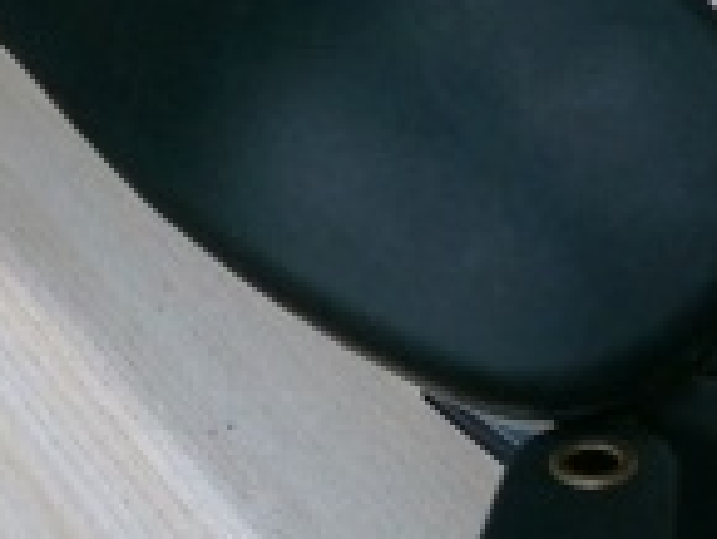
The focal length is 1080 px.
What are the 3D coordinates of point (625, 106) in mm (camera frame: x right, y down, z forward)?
(20, -12, 79)

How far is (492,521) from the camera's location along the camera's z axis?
6.7 cm

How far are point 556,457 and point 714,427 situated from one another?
1.3cm

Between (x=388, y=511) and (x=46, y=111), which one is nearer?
(x=388, y=511)

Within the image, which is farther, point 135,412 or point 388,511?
point 135,412

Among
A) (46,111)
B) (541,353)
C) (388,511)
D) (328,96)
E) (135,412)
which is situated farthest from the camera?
(46,111)

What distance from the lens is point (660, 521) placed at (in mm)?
65

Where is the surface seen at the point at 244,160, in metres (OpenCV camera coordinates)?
(-0.010, -0.011, 0.109)

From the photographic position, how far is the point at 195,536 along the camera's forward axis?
0.185 meters

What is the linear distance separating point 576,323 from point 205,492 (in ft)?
0.394

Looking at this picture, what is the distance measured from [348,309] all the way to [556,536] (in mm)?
43

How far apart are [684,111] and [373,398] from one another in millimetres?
107

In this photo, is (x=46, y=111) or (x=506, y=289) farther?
(x=46, y=111)

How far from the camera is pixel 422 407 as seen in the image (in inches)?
6.86

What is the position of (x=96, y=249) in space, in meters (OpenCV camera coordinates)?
(-0.044, -0.004, 0.206)

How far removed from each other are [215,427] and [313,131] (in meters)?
0.093

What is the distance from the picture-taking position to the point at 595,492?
0.226 ft

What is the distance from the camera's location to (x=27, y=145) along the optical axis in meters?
0.218

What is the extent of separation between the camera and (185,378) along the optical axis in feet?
0.633

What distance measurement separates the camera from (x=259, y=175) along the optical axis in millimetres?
109

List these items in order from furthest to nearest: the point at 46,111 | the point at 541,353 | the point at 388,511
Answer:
the point at 46,111 > the point at 388,511 > the point at 541,353

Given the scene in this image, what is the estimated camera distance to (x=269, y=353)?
18.8 centimetres
